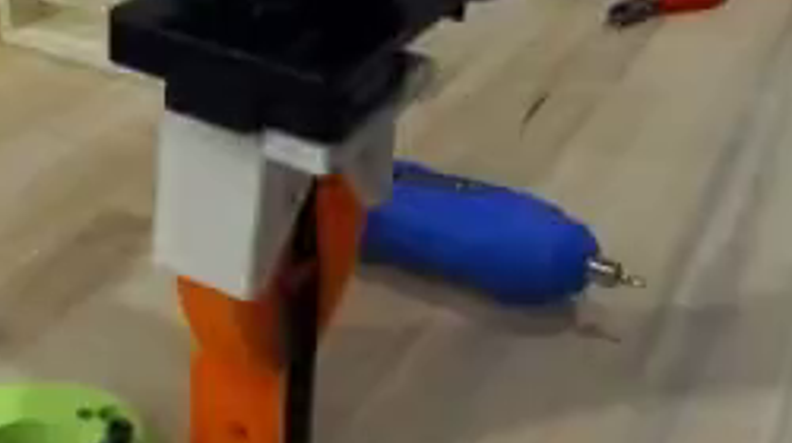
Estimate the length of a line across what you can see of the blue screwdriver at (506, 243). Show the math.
Real span ~ 4.5 cm
Edge pixels: (491, 295), (522, 195)
Span in pixels = sqrt((522 - 491)**2 + (295 - 195)**2) = 105 px
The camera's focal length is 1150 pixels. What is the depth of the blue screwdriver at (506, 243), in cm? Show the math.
Distance from the camera = focal length * real span / span in pixels = 1150 * 4.5 / 105 = 49.3 cm
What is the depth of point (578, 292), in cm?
49.6
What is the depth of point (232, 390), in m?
0.393
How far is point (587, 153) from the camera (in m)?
0.644
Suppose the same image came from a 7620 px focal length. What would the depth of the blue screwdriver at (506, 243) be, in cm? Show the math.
Distance from the camera = focal length * real span / span in pixels = 7620 * 4.5 / 105 = 326.6 cm
